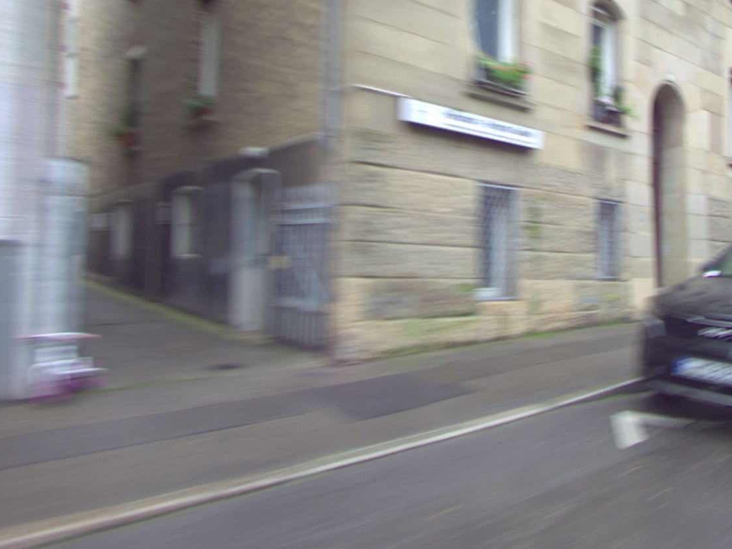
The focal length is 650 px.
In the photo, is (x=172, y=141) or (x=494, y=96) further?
(x=172, y=141)

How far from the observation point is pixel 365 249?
23.8 feet

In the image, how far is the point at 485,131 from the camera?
8.28 metres

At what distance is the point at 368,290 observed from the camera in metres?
7.26

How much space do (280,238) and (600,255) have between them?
17.5 ft

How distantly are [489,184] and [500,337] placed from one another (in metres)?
1.98

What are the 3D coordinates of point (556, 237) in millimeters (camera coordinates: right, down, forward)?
(2749, -507, 9208)

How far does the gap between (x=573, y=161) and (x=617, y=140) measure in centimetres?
126

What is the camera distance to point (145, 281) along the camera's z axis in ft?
42.6

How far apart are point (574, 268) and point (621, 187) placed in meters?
1.88

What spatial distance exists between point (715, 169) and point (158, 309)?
10.7 m

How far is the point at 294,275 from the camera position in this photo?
8.33m

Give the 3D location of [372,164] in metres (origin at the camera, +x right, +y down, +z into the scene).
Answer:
(0.08, -1.20, 7.33)

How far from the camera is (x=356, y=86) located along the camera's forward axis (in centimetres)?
733

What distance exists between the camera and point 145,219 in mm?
13122

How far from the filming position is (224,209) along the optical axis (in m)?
10.2

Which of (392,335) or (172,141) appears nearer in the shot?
(392,335)

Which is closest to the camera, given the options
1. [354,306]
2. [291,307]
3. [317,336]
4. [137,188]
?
[354,306]

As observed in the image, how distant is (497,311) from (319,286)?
7.77 feet

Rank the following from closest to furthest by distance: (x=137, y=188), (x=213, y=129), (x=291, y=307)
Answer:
(x=291, y=307) → (x=213, y=129) → (x=137, y=188)

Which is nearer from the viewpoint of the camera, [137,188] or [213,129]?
[213,129]

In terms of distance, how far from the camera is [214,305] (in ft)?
34.3

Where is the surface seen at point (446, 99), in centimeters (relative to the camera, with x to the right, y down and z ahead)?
(101, -211, 807)
